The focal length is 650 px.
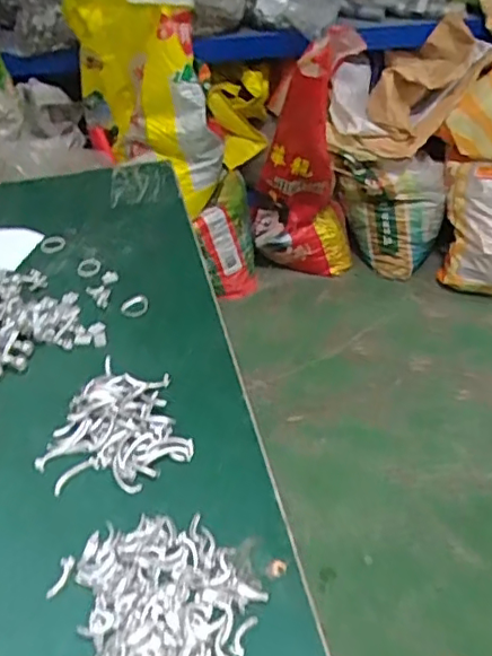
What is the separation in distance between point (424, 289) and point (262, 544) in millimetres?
1484

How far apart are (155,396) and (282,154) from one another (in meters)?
1.189

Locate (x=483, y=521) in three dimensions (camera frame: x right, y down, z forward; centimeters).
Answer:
(43.9, 35.5, 120.5)

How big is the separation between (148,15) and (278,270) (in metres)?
0.736

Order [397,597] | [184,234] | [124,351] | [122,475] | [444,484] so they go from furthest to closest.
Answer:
[444,484] > [397,597] > [184,234] > [124,351] > [122,475]

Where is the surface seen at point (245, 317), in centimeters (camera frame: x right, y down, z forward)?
(-0.1, -2.6, 161.7)

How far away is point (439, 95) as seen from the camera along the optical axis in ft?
5.546

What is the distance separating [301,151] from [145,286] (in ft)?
3.522

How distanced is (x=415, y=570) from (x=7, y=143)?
1.161 meters

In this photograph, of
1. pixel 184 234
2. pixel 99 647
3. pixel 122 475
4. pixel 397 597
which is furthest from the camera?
pixel 397 597

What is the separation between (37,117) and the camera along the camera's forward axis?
150.8 cm

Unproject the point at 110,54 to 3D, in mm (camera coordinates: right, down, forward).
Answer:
(-283, -568, 1328)

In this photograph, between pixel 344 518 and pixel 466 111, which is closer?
pixel 344 518

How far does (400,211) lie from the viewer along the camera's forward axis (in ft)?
5.697

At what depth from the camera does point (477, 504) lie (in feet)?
4.021

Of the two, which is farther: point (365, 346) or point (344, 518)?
point (365, 346)

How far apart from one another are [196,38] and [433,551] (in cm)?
126.6

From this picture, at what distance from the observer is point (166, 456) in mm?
400

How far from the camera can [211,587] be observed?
0.337 meters

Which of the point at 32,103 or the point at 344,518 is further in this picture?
the point at 32,103

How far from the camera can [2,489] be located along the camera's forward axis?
0.388 m

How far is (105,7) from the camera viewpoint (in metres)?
1.247

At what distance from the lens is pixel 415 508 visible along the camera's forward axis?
123.2 centimetres
